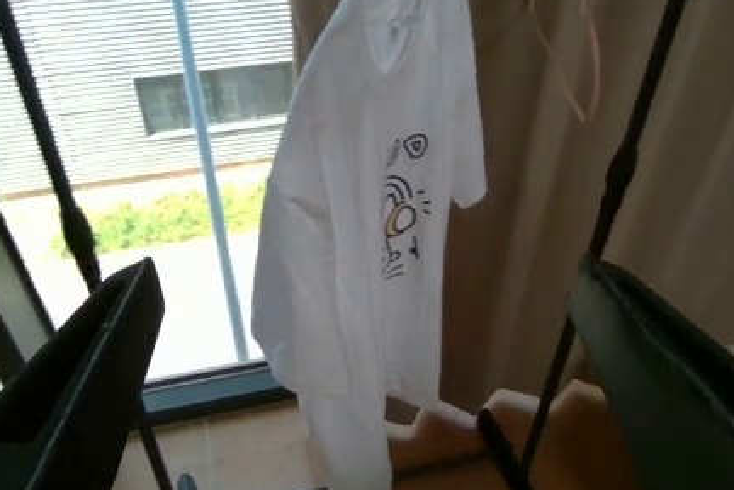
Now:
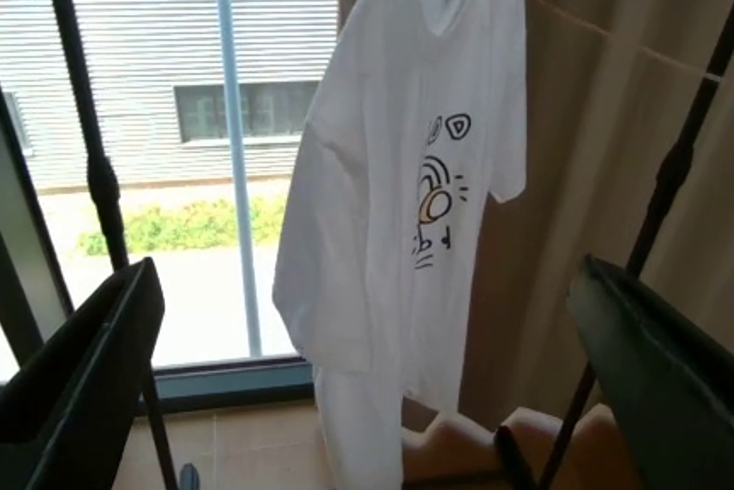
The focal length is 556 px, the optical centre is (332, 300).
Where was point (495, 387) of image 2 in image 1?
[473, 372]
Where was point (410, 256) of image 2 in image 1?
[380, 272]
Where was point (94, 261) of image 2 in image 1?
[68, 264]
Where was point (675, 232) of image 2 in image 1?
[635, 208]
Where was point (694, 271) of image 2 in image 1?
[655, 242]
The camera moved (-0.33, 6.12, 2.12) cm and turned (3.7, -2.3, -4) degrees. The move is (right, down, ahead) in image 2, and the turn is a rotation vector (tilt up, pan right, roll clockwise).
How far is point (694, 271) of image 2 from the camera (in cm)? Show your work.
Match in image 1: (655, 242)
Lens distortion: small
Without the rotation = (655, 242) rotated by (-3.7, 2.3, 4) degrees = (687, 301)
Disparity in y = 301 - 271 = 30 px
Pixels from centre = 301 - 300 = 1 px
Depth = (focal length * move down - pixels from centre * move ahead) / disparity = (556 * 6.12 - 1 * 2.12) / 30 = (3402.72 - 2.12) / 30 = 3400.6 / 30 = 113.4 cm
